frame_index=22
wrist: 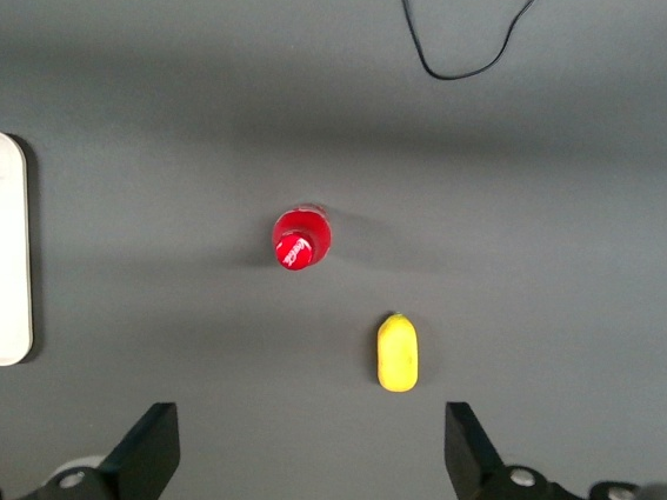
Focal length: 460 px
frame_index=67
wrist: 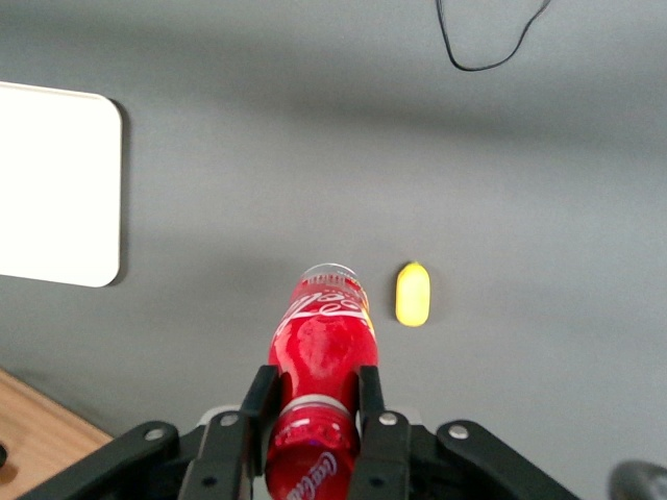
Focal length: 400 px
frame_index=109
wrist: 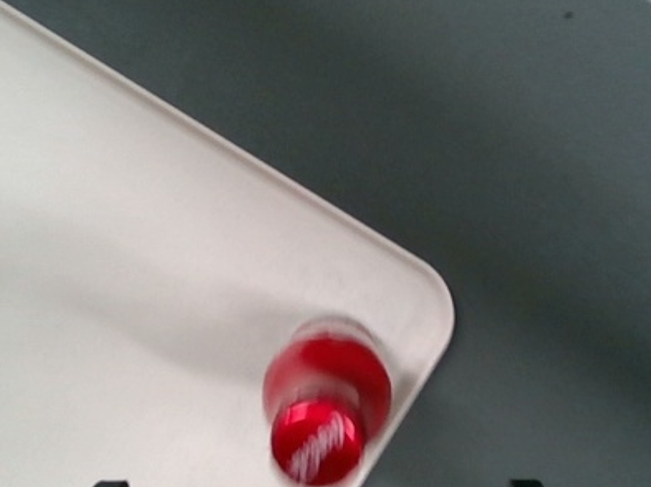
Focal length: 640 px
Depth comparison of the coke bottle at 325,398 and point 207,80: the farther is point 207,80.
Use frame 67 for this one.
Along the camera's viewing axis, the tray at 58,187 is five hundred sixty-one millimetres out.
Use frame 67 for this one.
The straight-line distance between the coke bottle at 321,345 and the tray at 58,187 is five hundred seventy-nine millimetres.
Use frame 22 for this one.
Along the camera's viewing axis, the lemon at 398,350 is four hundred seventy-nine millimetres out.
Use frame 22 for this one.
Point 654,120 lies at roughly four hundred eighty-nine millimetres from the camera.
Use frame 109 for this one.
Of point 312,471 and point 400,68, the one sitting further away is point 400,68.
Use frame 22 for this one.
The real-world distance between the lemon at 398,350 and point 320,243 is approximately one hundred seventy-four millimetres.
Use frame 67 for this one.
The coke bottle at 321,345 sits one hundred fifty-one millimetres from the camera.
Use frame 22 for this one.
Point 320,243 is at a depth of three hundred seventy-three millimetres.
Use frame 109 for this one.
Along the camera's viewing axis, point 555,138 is three hundred sixty-four millimetres out.
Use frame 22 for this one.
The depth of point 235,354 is five hundred thirty millimetres.
